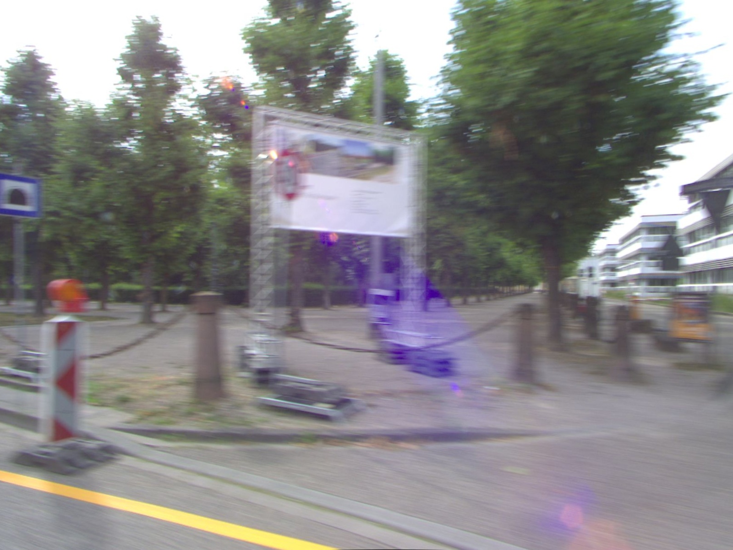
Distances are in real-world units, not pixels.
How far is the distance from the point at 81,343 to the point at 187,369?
10.4ft

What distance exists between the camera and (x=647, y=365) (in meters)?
8.45

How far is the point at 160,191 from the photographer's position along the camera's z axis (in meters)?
15.5

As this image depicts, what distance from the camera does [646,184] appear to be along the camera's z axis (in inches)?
299

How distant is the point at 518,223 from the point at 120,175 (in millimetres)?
12055

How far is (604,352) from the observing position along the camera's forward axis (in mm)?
9538

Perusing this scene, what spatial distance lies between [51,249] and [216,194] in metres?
8.15

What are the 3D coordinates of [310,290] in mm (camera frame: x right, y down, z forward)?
(-4417, 1228, 35928)

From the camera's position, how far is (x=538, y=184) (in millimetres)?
7918

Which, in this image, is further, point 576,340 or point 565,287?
point 576,340

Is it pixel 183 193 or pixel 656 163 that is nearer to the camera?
pixel 656 163

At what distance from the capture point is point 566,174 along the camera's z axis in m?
8.16

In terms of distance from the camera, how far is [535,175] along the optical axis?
8.23m

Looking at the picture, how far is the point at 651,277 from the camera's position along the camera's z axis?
71.6 meters

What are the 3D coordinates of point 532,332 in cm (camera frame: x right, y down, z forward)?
(236, 79, 626)

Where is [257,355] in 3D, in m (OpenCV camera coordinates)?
(-1.67, 1.20, 7.00)

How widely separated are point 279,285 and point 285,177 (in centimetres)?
3388

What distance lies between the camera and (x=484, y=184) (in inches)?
353

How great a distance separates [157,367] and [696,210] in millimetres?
47731

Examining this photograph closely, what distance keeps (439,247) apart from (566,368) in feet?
52.6

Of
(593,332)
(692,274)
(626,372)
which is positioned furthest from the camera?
(692,274)

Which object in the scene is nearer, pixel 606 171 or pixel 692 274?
pixel 606 171

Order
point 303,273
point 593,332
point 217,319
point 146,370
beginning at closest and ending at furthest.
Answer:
1. point 217,319
2. point 146,370
3. point 593,332
4. point 303,273
